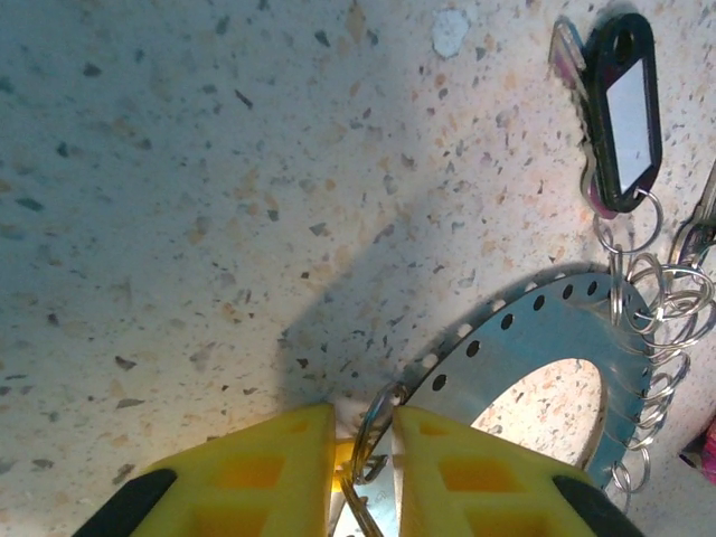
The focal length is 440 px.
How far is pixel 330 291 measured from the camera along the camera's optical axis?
3.21 inches

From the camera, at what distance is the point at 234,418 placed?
81 millimetres

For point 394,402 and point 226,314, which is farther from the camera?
point 394,402

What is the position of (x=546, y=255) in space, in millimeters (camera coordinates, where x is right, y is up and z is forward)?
(48, 3, 111)

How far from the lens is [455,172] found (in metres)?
0.086

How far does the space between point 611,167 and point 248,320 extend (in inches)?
3.52

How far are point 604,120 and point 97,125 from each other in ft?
0.321

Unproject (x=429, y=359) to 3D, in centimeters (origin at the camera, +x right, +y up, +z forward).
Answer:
(1.7, -2.2, 10.2)

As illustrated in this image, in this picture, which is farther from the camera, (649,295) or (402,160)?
(649,295)

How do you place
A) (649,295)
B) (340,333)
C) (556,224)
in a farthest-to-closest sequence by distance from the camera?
(649,295), (556,224), (340,333)

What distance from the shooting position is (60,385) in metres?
0.064

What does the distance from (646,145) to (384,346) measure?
8.4 cm

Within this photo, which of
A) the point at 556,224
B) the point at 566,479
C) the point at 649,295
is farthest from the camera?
the point at 649,295

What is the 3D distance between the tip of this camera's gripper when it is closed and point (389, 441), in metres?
0.009

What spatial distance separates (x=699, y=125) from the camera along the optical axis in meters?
0.125

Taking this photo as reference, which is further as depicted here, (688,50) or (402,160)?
(688,50)

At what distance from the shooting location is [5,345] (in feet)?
0.191

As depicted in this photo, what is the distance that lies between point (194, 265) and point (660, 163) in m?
0.118

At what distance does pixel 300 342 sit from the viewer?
3.24 inches

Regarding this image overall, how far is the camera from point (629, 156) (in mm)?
106

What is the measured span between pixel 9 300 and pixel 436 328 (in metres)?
0.078

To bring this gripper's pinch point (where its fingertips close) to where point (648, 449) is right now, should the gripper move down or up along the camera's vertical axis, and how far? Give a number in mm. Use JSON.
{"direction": "down", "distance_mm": 51}

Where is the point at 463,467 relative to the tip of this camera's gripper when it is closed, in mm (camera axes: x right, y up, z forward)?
(16, 1, -21)

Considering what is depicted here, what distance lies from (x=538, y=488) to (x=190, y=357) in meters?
0.057

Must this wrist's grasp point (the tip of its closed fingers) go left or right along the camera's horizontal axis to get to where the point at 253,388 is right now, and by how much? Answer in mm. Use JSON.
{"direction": "left", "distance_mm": 21}

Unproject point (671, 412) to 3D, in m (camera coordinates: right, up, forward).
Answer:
(0.147, -0.068, 0.201)

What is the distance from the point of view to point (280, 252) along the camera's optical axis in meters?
0.073
